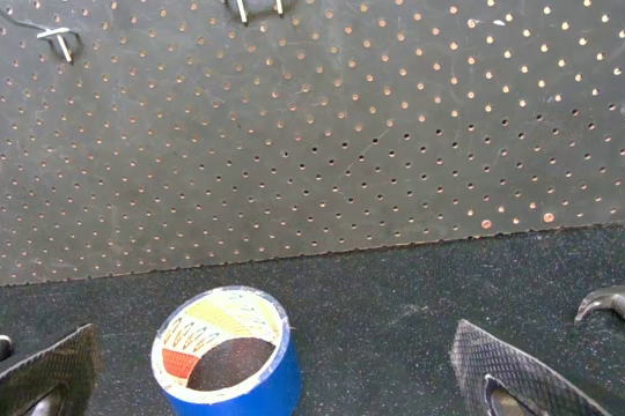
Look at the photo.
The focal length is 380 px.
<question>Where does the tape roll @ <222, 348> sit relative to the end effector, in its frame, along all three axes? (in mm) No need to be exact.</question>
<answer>44 mm to the left / 157 mm down / 133 mm forward.</answer>
